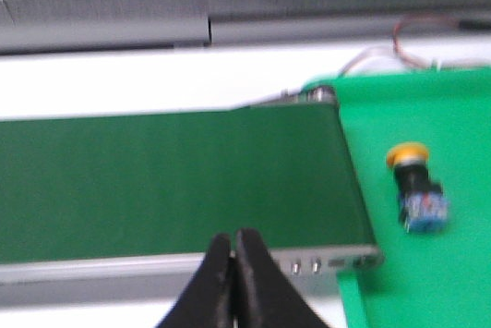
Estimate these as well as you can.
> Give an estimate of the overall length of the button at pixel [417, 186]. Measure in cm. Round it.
That's around 8 cm.
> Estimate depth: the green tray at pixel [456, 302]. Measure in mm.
Estimated at 343 mm.
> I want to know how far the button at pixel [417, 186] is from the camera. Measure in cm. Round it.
38 cm.
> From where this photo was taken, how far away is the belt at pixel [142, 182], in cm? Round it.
I'd estimate 35 cm.
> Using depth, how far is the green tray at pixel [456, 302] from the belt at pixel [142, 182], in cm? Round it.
It comes to 25 cm.
